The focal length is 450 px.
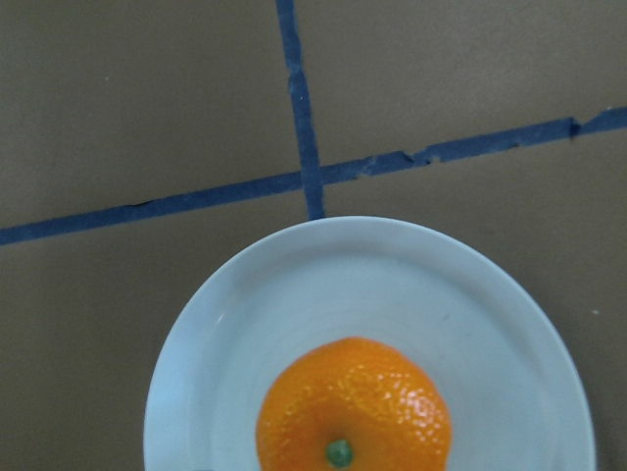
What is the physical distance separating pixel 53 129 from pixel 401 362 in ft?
0.78

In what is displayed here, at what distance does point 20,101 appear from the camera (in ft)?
0.90

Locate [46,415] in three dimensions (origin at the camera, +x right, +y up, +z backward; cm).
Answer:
(-14.2, -9.6, -23.9)

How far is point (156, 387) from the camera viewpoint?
21.1 cm

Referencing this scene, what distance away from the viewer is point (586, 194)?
207 millimetres

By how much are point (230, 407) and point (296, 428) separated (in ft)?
0.21

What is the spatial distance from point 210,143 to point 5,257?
0.448 feet

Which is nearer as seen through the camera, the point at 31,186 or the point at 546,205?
the point at 546,205

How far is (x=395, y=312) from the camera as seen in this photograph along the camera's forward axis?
210mm

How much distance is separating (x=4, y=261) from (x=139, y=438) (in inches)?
5.07

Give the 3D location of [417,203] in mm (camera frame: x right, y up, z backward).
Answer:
(50, 15, -220)

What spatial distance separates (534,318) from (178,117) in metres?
0.20

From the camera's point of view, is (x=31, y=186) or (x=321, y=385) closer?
(x=321, y=385)

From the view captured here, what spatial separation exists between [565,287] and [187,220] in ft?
0.61

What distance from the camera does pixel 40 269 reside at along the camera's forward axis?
25.4 cm

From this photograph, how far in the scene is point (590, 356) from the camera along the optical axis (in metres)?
0.20

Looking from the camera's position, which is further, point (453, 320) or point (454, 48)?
point (454, 48)

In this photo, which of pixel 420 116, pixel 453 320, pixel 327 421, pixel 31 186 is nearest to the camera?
pixel 327 421

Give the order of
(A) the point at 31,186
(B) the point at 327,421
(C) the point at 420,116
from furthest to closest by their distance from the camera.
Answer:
(A) the point at 31,186 > (C) the point at 420,116 > (B) the point at 327,421

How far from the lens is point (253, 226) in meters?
0.23

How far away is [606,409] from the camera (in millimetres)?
190

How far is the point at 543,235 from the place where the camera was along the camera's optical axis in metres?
0.21

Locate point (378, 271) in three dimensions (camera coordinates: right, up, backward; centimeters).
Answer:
(3.0, -1.8, -21.3)
